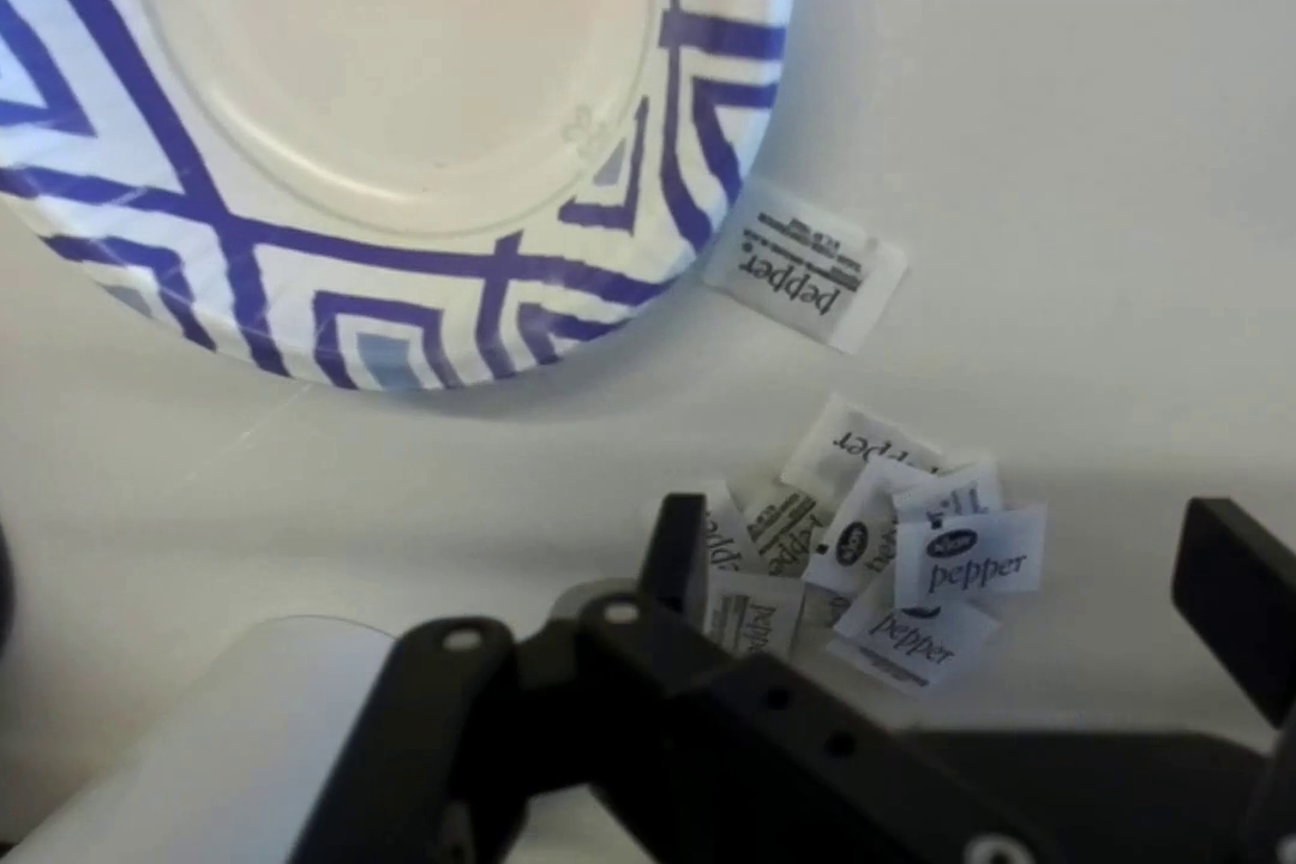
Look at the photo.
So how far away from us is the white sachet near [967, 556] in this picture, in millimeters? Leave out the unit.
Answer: 218
